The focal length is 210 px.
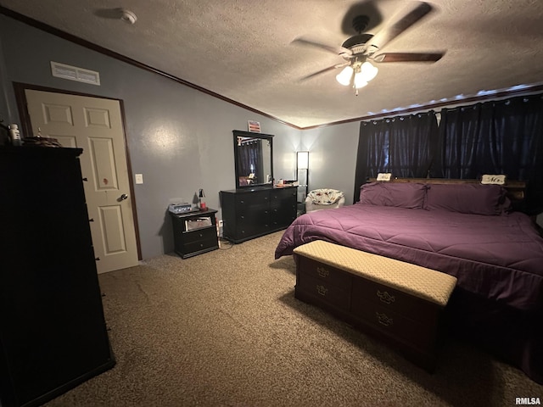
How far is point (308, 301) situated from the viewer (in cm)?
192

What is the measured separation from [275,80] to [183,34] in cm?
118

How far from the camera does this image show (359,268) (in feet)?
4.96

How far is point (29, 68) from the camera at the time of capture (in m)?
2.05

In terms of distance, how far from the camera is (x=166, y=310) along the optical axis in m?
1.86

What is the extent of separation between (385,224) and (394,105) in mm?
2298

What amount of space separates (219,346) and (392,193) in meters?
2.92

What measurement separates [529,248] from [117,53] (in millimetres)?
4172

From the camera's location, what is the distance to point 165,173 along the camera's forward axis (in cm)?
300

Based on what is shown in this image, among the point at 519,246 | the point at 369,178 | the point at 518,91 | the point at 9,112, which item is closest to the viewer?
the point at 519,246

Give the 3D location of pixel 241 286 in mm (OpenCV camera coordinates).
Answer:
(-318, 874, 2230)

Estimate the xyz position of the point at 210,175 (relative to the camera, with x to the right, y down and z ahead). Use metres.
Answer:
(-1.00, -0.46, 3.48)

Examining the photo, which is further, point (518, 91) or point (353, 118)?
point (353, 118)

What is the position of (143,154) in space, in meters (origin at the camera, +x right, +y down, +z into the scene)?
(-1.68, -0.64, 2.78)

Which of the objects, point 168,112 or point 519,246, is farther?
point 168,112

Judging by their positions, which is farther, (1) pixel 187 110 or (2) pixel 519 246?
(1) pixel 187 110

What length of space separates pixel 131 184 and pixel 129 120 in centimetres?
79

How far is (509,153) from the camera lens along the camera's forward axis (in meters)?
2.70

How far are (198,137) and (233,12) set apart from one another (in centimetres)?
188

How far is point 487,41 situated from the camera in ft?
5.75

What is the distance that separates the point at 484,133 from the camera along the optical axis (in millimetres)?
2850

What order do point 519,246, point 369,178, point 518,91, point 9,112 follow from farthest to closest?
point 369,178
point 518,91
point 9,112
point 519,246

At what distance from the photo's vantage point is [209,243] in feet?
10.4
